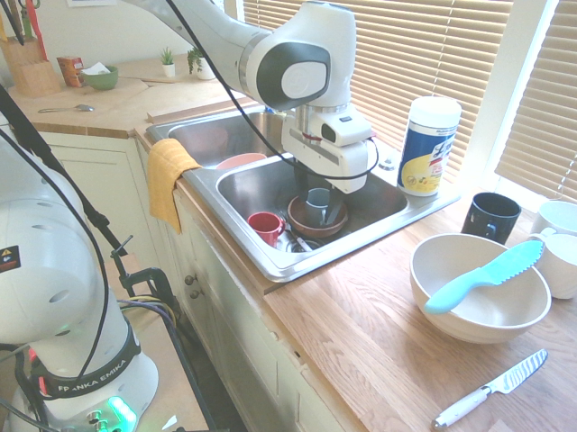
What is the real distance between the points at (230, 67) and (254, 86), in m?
0.063
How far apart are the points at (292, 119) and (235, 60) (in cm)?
17.1
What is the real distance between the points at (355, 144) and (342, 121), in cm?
4.0
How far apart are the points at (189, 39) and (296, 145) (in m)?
0.247
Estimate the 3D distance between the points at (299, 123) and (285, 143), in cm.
11.4
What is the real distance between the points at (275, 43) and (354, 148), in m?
0.184
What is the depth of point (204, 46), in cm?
48.4
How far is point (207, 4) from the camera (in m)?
0.455
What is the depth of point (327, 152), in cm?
56.8
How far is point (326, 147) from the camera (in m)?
0.565
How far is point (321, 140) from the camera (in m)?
0.565
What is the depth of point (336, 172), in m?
0.560
